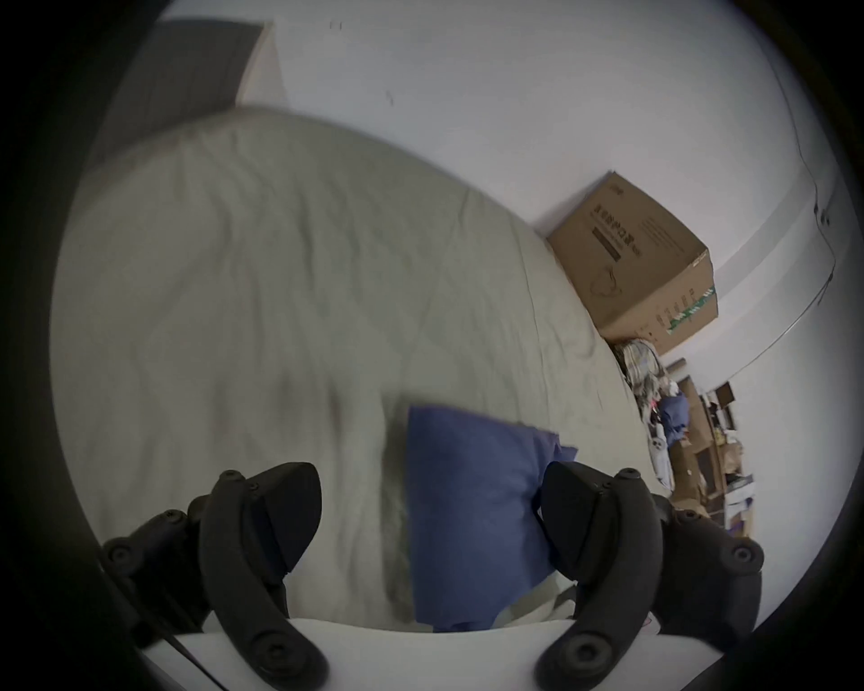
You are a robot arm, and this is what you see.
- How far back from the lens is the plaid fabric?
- about 68.9 cm
